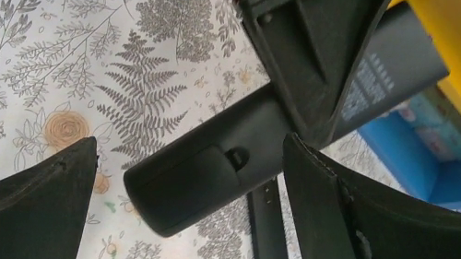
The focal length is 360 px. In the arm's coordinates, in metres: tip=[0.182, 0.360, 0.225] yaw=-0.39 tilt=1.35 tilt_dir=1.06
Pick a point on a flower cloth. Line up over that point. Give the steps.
Flower cloth: at (101, 32)
Going straight down, the gripper lands at: (140, 176)
Error right in the picture ~ -0.006 m
Error up in the picture ~ 0.185 m
Picture right, in the arm's axes = (cos(yaw), sin(yaw)) = (cos(-0.39), sin(-0.39)) = (0.925, -0.380)
Picture up, in the arm's axes = (-sin(yaw), cos(yaw)) = (0.380, 0.925)
Move = error right * picture right + error up * picture up = -0.006 * (0.925, -0.380) + 0.185 * (0.380, 0.925) = (0.065, 0.173) m
New position = tip + move = (0.182, 0.360) + (0.065, 0.173) = (0.247, 0.533) m
Distance to move = sqrt(0.065**2 + 0.173**2) = 0.185 m
Already lined up (within 0.02 m)? 0.185 >= 0.02, so no
